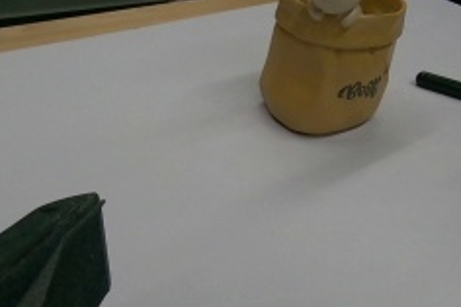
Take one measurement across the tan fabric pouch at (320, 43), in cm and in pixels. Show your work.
Real span ≈ 7.5 cm
Endpoints: (274, 30), (390, 63)
Apparent span = √((390 − 274)² + (63 − 30)²) = 121 px
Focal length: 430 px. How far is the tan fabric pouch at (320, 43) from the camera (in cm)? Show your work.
Depth = focal length × real span / apparent span = 430 × 7.5 / 121 = 26.7 cm
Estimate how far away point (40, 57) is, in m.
0.318
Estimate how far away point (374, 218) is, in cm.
22.7
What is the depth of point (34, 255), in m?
0.066
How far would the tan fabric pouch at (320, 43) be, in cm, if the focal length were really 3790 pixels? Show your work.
Depth = focal length × real span / apparent span = 3790 × 7.5 / 121 = 234.9 cm
